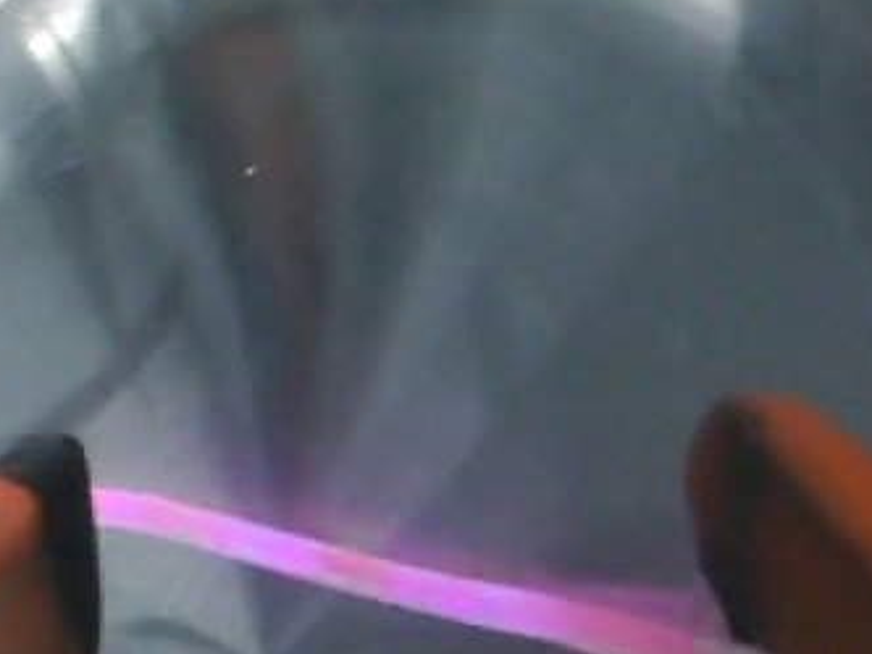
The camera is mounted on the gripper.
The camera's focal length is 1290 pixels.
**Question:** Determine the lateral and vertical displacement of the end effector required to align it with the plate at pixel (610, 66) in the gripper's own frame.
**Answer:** 0.028 m to the right, 0.025 m up

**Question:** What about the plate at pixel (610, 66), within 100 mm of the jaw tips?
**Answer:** Yes

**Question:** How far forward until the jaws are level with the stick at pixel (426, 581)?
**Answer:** 0.038 m

